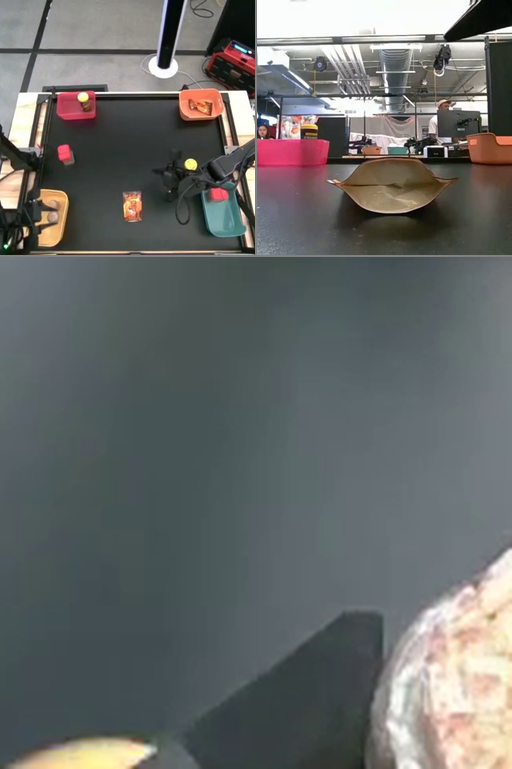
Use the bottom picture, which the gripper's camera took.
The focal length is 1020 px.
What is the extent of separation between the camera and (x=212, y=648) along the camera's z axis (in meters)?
0.305

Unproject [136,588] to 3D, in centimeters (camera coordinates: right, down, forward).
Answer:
(-3.3, 2.2, 31.9)

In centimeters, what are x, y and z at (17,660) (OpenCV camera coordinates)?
(-6.5, 4.2, 31.4)

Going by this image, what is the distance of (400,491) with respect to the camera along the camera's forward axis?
320mm

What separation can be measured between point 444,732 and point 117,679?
0.760 ft

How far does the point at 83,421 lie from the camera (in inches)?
13.83

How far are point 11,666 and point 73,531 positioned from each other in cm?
4.5

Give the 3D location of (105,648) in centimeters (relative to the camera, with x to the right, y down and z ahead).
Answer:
(-4.1, 3.9, 31.1)

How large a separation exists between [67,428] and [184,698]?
0.103 meters

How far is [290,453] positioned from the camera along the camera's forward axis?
33.3 centimetres

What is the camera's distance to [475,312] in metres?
0.348

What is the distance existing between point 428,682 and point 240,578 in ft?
0.754

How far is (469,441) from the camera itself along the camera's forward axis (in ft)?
1.062

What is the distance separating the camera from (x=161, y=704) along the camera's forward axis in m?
0.300

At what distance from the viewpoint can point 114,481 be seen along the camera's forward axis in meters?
0.338

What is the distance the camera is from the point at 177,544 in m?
0.323
